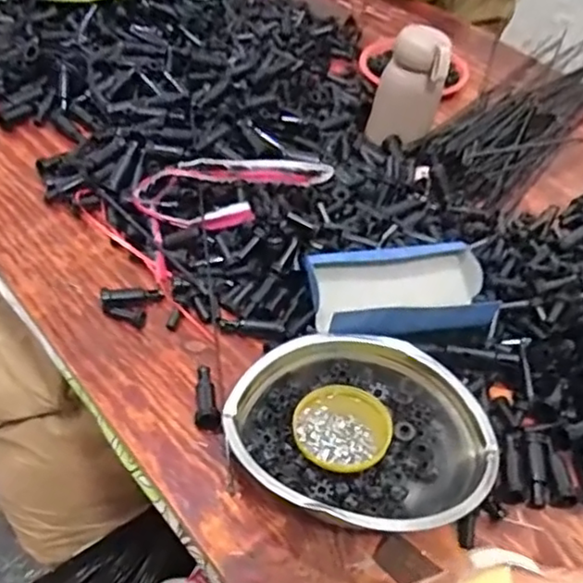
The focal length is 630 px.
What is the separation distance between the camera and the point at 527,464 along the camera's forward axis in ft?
1.918

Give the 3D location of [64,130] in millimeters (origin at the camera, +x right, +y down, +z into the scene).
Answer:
(-325, -225, 916)

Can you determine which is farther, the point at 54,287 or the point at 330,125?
the point at 330,125

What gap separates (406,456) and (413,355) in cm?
9.0

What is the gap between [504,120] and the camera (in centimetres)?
96.9

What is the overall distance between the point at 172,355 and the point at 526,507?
0.358m

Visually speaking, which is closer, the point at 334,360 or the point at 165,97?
the point at 334,360

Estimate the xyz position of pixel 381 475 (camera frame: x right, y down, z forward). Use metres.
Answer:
(0.078, 0.162, 0.550)

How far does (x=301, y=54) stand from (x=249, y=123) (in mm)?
317

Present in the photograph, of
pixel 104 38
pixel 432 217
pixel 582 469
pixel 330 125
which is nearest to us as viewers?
pixel 582 469

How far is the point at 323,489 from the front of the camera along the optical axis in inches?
20.89

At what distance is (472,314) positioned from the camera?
25.21 inches

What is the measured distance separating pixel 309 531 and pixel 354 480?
5.9 cm

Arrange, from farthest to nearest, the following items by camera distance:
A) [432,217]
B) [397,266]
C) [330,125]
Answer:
[330,125] > [432,217] > [397,266]

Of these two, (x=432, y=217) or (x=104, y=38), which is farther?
(x=104, y=38)

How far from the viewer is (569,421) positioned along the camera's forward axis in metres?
0.614

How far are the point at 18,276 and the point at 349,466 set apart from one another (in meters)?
0.421

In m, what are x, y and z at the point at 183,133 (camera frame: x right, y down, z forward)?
(-0.137, -0.190, 0.821)

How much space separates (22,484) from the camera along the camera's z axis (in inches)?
42.11

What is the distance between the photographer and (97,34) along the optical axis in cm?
106.2

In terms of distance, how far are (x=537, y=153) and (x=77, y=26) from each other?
739 mm

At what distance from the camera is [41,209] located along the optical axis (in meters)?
0.787

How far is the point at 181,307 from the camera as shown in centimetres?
67.7
